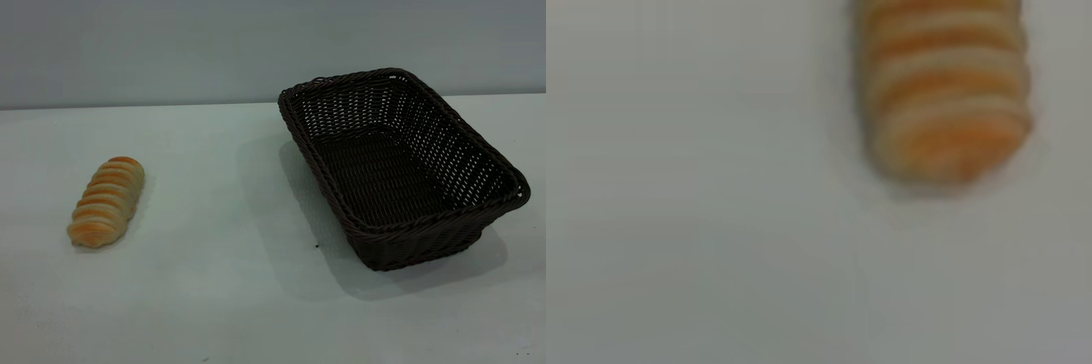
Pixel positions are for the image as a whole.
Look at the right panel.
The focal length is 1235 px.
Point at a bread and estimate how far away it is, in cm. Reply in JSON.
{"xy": [941, 19], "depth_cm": 46.8}
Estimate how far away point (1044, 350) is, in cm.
46.5
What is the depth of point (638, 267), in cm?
47.4
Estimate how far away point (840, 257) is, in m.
0.477
